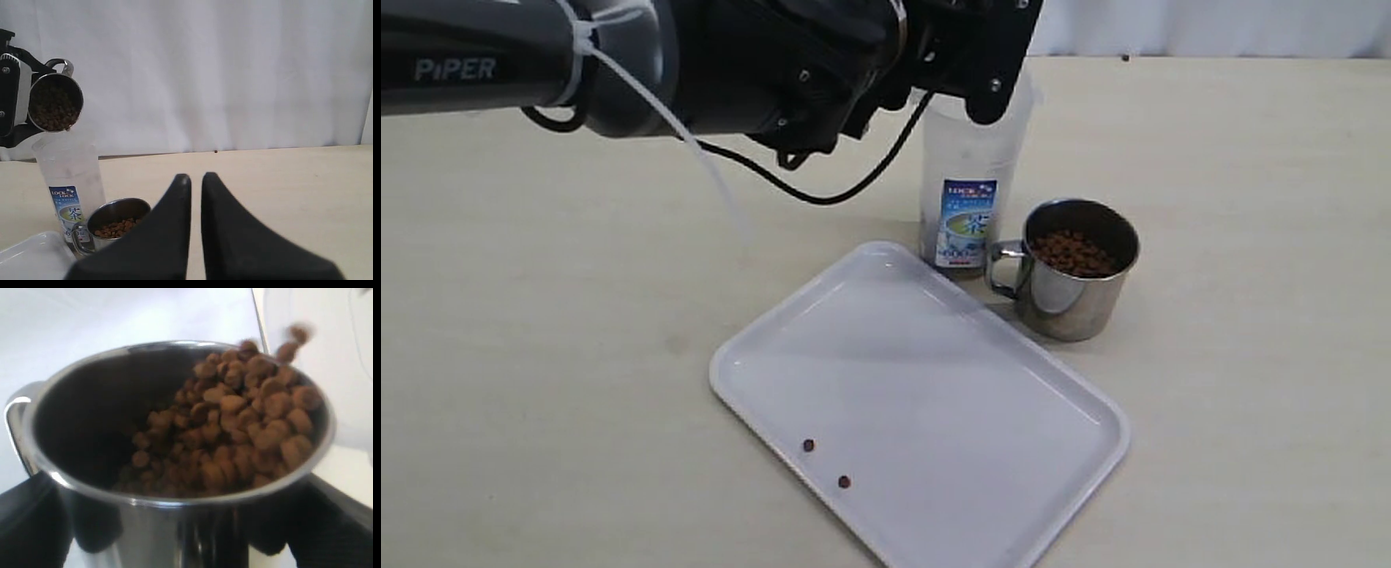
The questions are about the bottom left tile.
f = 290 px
Prompt: Estimate depth: the surface at (344, 430). Tell me briefly.
Response: Approximately 32.4 centimeters.

Prompt: Which sits further from the lens, the surface at (354, 508) or the surface at (93, 380)? Answer in a sentence.
Response: That's the surface at (93, 380).

Prompt: Looking at this photo, what's the depth of the surface at (130, 304)? Tell me briefly.
Response: Looks like 34.5 centimeters.

